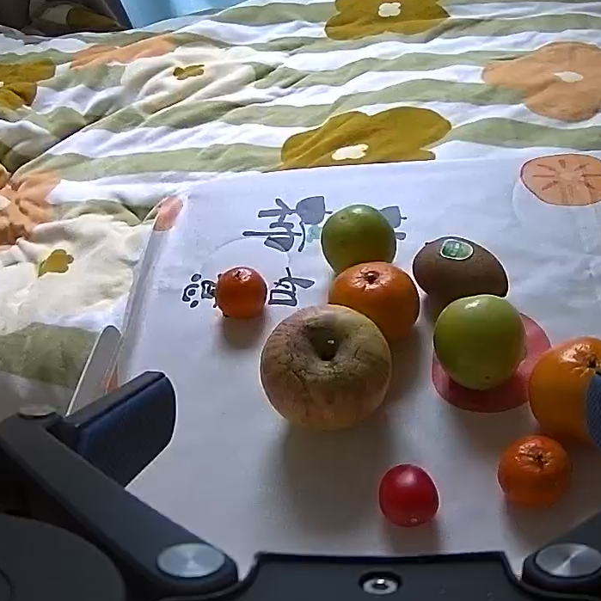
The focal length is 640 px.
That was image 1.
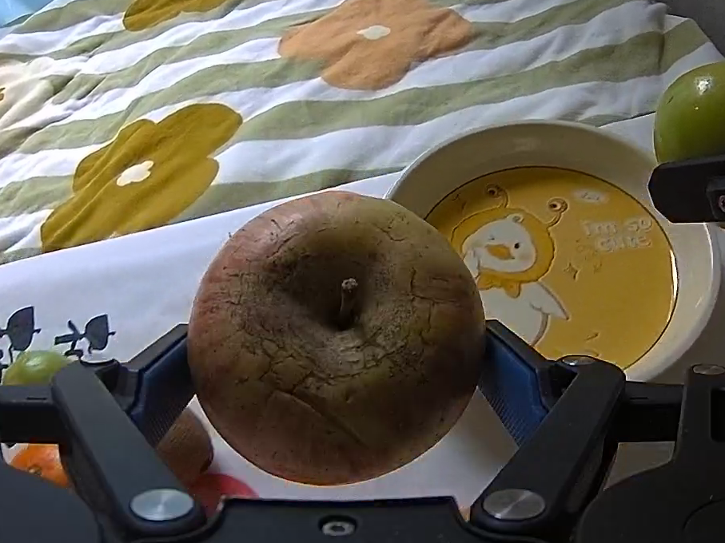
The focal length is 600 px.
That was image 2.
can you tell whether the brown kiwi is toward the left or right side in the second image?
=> left
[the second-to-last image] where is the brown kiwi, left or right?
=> right
